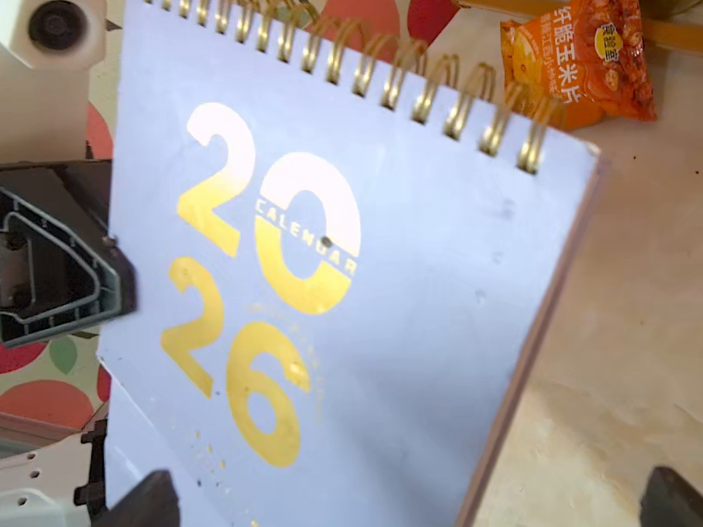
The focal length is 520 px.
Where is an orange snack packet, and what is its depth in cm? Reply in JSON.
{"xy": [574, 54], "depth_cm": 45.8}
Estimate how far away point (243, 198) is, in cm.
14.1
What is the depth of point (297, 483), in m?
0.15
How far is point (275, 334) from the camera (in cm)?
14.3
